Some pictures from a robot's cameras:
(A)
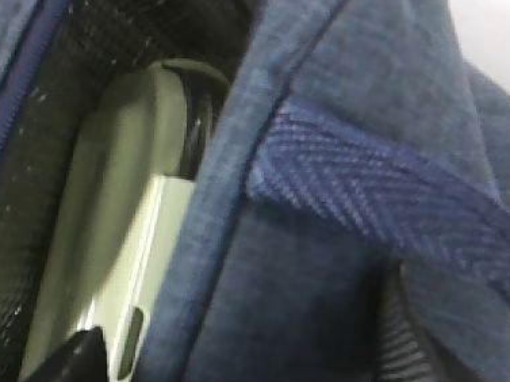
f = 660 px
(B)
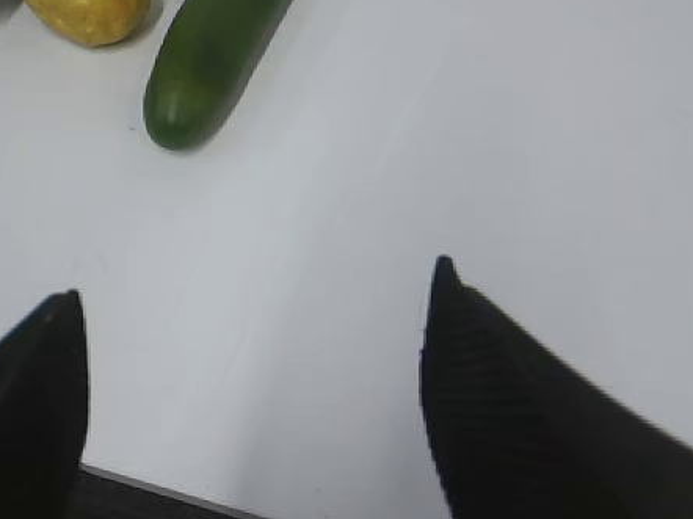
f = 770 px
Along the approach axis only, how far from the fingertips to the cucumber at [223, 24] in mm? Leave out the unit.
307

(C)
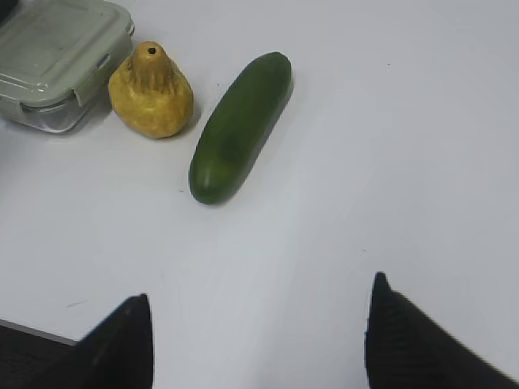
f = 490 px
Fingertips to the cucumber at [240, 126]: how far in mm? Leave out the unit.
307

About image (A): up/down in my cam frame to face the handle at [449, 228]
up

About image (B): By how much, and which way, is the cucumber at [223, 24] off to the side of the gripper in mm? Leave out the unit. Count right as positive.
-13

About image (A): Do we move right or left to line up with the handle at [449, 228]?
right

